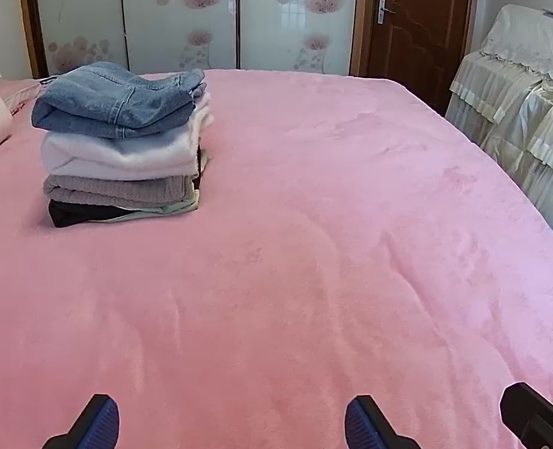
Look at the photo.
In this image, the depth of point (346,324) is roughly 41.2 cm.
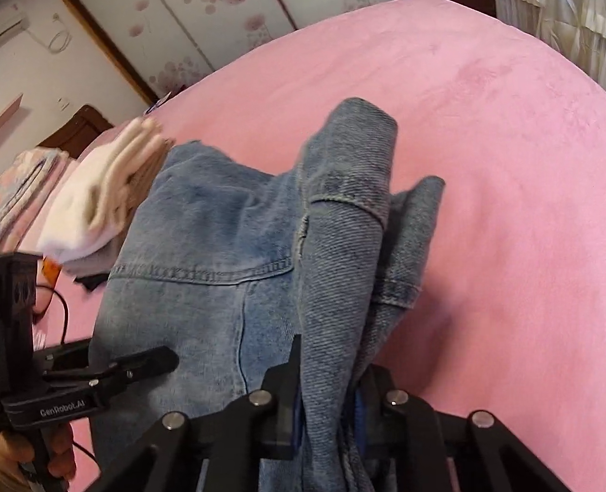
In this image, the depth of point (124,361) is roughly 13.0 cm.
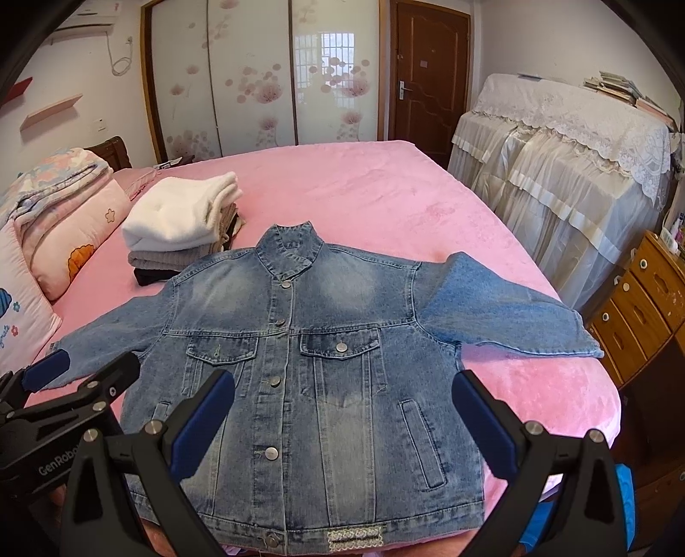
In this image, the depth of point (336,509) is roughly 23.1 cm.
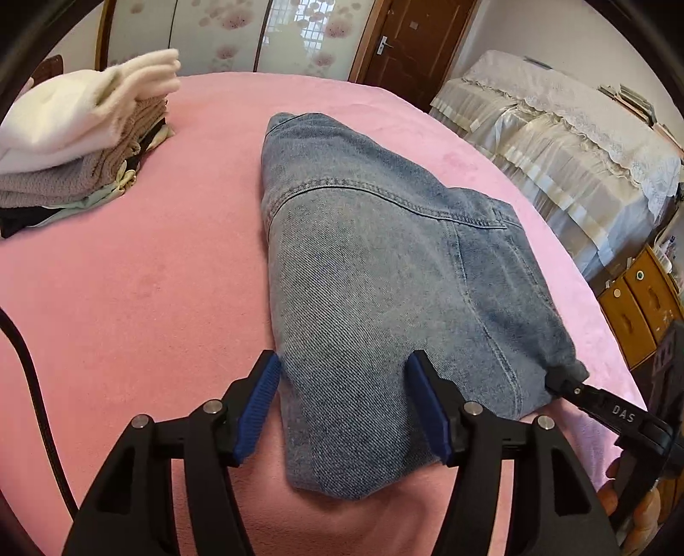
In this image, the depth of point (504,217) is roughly 25.0 cm.
